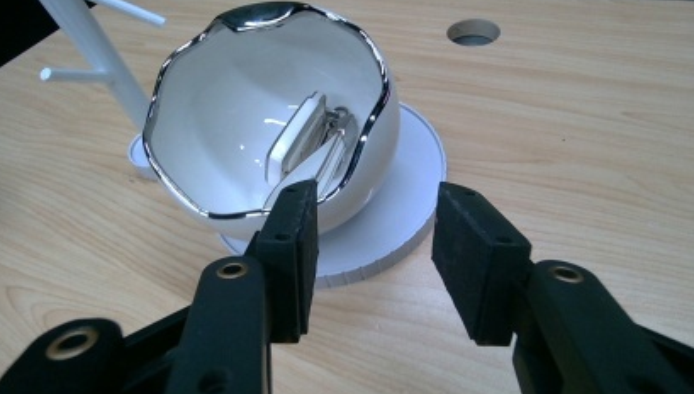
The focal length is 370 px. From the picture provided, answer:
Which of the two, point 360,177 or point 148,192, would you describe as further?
point 148,192

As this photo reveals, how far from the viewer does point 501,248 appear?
7.3 centimetres

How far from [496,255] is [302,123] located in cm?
16.6

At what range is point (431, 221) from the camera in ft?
0.75

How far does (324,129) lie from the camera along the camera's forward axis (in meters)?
0.23

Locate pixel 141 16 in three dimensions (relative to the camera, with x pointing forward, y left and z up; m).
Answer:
(0.221, 0.124, 0.109)

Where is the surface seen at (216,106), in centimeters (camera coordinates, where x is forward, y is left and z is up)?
(23.6, 8.4, 5.8)

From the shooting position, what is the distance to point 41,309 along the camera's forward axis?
0.787 ft

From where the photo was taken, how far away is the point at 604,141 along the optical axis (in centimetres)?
25.6

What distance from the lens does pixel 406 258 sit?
224mm

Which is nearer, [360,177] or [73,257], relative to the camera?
[360,177]

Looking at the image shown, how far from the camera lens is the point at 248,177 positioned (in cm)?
24.5

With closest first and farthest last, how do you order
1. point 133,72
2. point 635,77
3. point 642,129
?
point 642,129 < point 635,77 < point 133,72

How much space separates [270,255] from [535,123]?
264 millimetres

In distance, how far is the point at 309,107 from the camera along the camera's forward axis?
22.6 centimetres

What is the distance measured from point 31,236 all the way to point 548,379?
352 millimetres

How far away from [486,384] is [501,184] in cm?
12.6

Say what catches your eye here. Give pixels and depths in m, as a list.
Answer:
- bowl [235,123]: 0.247 m
